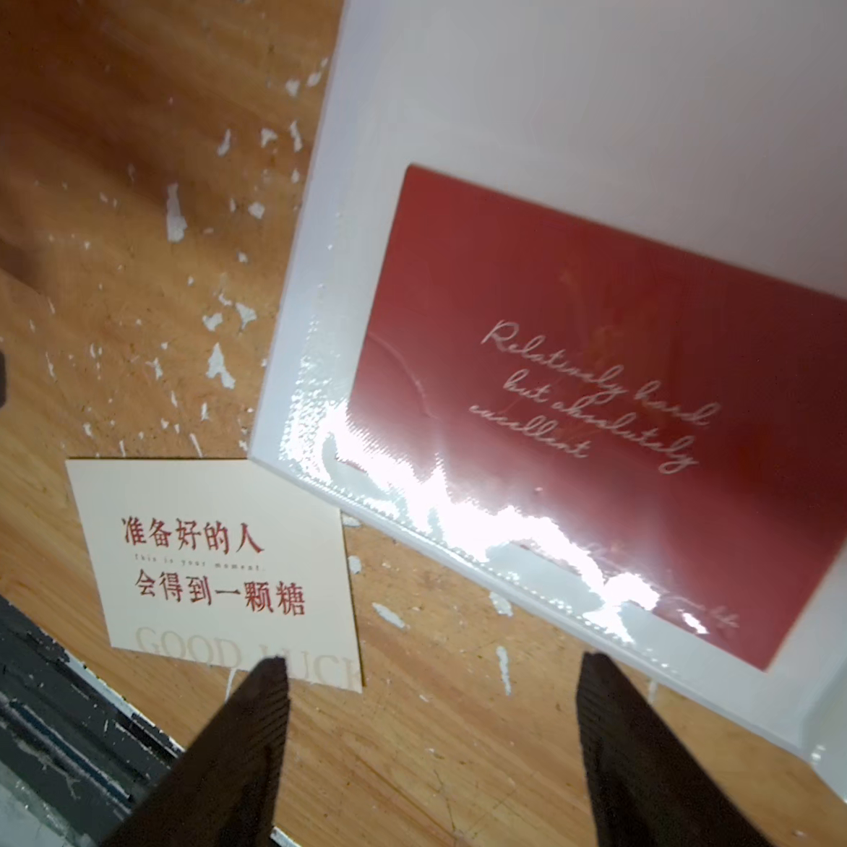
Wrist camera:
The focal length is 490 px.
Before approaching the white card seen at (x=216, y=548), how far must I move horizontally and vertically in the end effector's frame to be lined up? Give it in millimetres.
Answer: Left: 100 mm / down: 60 mm
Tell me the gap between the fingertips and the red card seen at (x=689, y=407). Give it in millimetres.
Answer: About 97 mm
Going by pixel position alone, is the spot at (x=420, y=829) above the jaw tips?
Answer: No
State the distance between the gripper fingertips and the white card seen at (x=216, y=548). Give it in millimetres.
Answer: About 157 mm
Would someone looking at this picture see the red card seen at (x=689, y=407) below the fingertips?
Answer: No
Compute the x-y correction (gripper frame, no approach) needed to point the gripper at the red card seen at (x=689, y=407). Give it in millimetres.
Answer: Right: 70 mm / up: 28 mm
